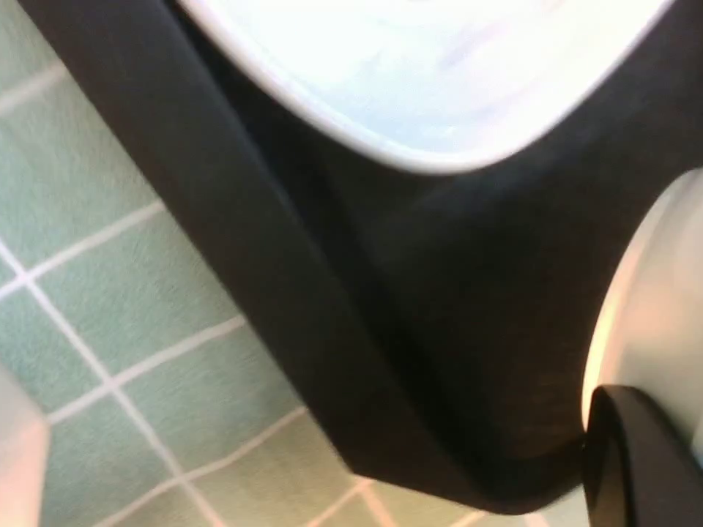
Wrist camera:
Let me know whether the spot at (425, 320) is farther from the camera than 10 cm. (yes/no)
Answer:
yes
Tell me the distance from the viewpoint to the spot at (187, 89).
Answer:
15.6 cm
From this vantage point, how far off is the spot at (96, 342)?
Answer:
20.3 cm
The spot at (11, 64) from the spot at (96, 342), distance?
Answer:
8.0 cm
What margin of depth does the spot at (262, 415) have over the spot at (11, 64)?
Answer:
4.8 cm
